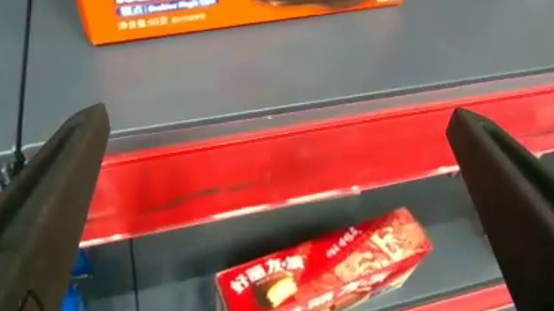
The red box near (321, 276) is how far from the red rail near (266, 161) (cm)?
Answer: My estimate is 30.5 centimetres.
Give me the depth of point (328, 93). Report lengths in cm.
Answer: Close to 21.6 centimetres.
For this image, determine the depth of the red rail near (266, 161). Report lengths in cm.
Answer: It's about 20.8 centimetres away.
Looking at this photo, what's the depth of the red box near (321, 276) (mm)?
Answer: Somewhere near 482 millimetres.
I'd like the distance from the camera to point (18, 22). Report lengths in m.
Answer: Estimated at 0.224 metres.
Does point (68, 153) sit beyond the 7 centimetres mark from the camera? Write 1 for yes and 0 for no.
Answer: 1
